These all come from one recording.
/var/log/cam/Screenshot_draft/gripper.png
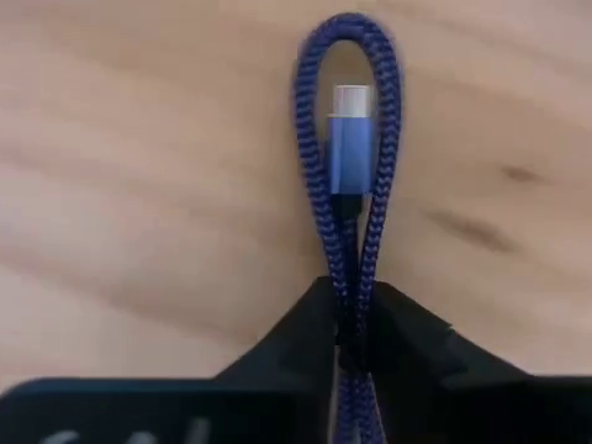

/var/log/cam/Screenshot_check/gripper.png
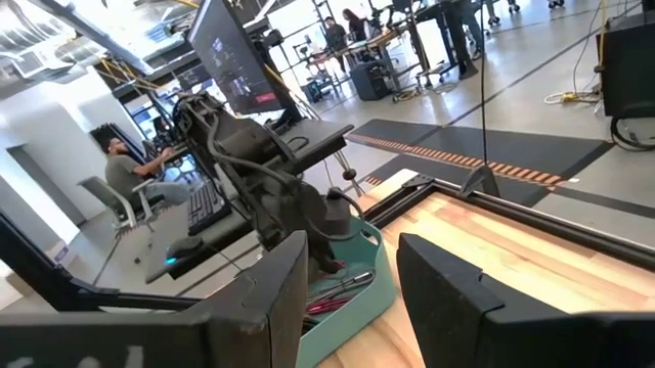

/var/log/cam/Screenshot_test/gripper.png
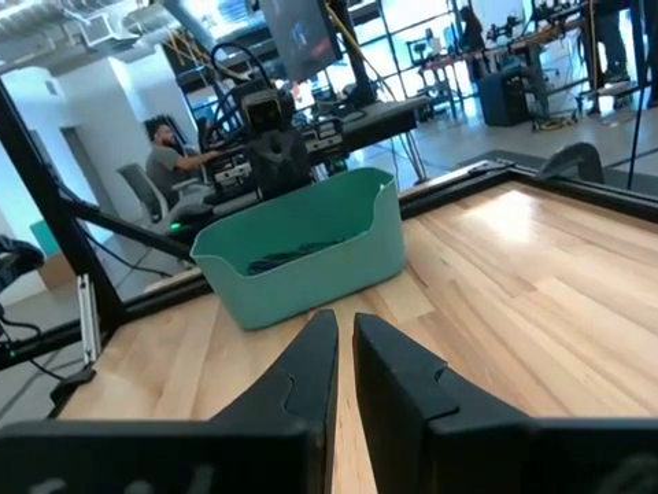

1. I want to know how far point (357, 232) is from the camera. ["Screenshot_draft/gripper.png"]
9.1 cm
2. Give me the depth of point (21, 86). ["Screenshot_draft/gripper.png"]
10.0 cm
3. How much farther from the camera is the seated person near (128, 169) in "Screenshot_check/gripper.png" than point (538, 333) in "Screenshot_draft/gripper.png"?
345.2 cm
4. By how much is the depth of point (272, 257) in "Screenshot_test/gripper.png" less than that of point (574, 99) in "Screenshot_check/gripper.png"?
198.2 cm
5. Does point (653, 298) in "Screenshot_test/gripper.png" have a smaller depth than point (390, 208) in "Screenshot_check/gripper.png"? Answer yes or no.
yes
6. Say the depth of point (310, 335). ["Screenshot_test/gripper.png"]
9.0 cm
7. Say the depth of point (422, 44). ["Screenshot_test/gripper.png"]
514.0 cm
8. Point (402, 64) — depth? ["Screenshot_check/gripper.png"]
522.9 cm
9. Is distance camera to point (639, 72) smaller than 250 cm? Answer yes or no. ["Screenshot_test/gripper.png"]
no
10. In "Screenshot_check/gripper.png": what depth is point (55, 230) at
487.2 cm
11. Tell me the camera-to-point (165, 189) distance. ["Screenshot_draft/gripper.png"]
10.1 cm
